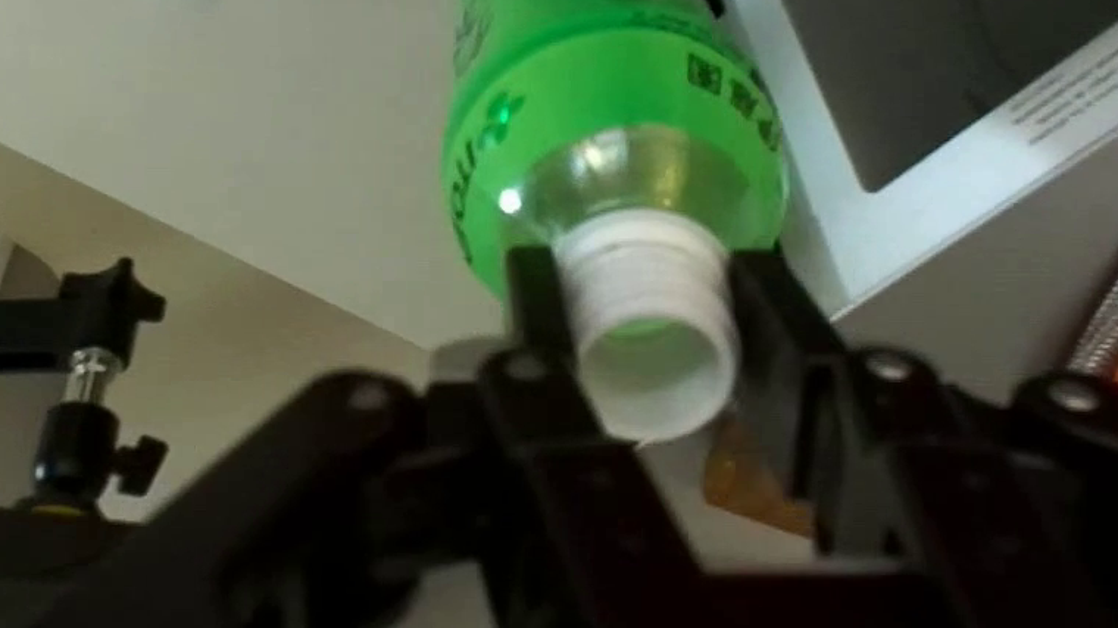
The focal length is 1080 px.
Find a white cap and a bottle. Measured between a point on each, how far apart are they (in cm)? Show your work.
White cap: pixel (639, 259), depth ≈ 16.4 cm
Bottle: pixel (612, 163), depth ≈ 18.1 cm
Gap in the image plane ≈ 1.5 cm
Depth gap = 18.1 − 16.4 = 1.7 cm
Total distance = √(gap in the image plane² + depth gap²) = √(1.5² + 1.7²) = 2.3 cm
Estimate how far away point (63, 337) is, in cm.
43.8
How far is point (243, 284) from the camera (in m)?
1.19
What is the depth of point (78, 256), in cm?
116.8
